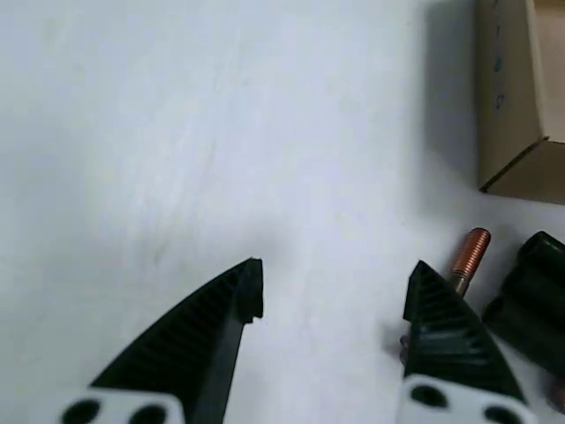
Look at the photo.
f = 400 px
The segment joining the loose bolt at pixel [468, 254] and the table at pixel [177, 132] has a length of 16 centimeters.
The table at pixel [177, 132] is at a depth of 22 centimeters.
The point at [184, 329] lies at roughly 10 centimeters from the camera.
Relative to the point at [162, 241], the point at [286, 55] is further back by 5 centimeters.
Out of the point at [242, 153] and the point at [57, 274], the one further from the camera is the point at [242, 153].
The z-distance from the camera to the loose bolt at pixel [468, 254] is 19 centimeters.
